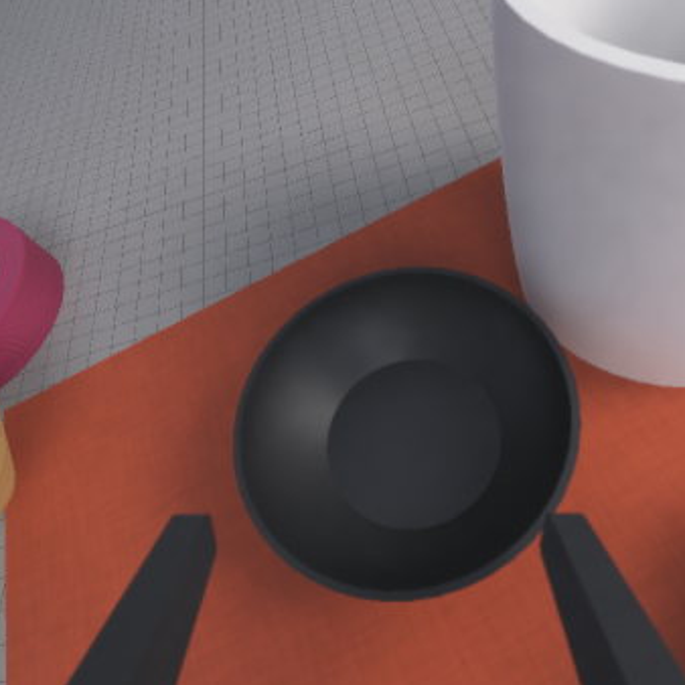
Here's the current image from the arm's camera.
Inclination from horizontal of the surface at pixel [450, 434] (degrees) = 0
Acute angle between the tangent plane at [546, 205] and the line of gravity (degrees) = 2
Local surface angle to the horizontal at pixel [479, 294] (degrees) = 70
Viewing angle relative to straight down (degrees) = 35
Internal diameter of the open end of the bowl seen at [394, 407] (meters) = 0.093
